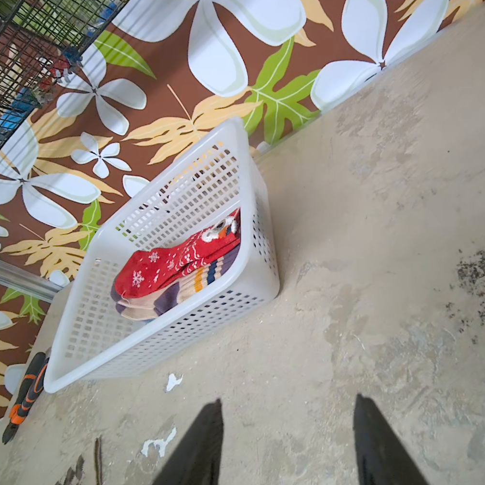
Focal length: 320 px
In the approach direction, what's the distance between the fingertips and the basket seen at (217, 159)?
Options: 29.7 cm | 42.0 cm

42.0 cm

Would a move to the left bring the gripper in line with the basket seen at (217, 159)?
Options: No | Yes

Yes

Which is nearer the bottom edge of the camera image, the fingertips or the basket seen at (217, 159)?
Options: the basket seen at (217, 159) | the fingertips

the fingertips

